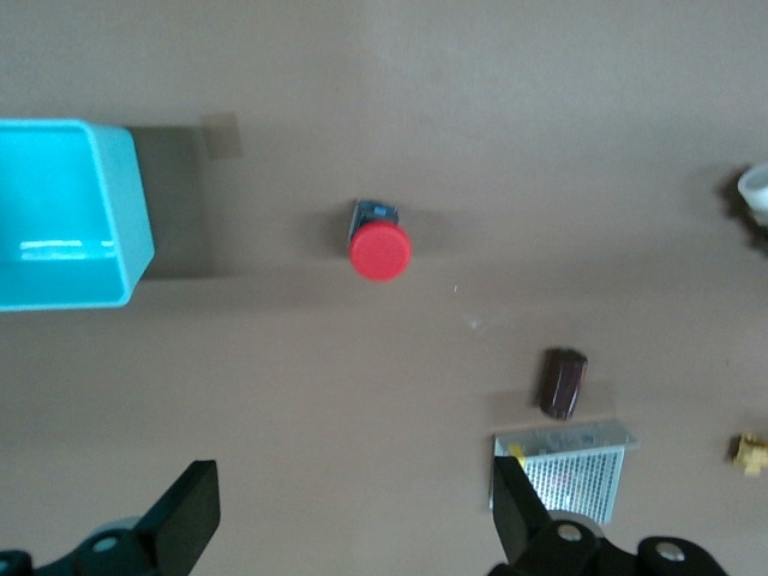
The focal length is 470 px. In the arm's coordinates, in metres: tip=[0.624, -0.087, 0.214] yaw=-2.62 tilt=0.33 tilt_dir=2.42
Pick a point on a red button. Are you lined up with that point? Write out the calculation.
Red button: at (381, 250)
Spot straight below the gripper: (342, 263)
Error right in the image: about 0.023 m
Error up in the image: about 0.034 m
Image right, in the arm's axes = (cos(yaw), sin(yaw)) = (cos(-2.62), sin(-2.62)) = (-0.867, -0.498)
Image up, in the arm's axes = (-sin(yaw), cos(yaw)) = (0.498, -0.867)
Move = error right * image right + error up * image up = 0.023 * (-0.867, -0.498) + 0.034 * (0.498, -0.867) = (-0.003, -0.041) m
New position = tip + move = (0.624, -0.087) + (-0.003, -0.041) = (0.621, -0.128) m
Length of the move = sqrt((-0.003)^2 + (-0.041)^2) = 0.041 m
Lined up (within 0.02 m)? 0.041 >= 0.02, so no
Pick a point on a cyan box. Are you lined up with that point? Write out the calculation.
Cyan box: at (66, 216)
Spot straight below the gripper: (342, 263)
Error right in the image: about -0.194 m
Error up in the image: about 0.047 m
Image right, in the arm's axes = (cos(yaw), sin(yaw)) = (cos(-2.62), sin(-2.62)) = (-0.867, -0.498)
Image up, in the arm's axes = (-sin(yaw), cos(yaw)) = (0.498, -0.867)
Move = error right * image right + error up * image up = -0.194 * (-0.867, -0.498) + 0.047 * (0.498, -0.867) = (0.192, 0.056) m
New position = tip + move = (0.624, -0.087) + (0.192, 0.056) = (0.816, -0.031) m
Length of the move = sqrt(0.192^2 + 0.056^2) = 0.200 m
Lined up (within 0.02 m)? 0.200 >= 0.02, so no
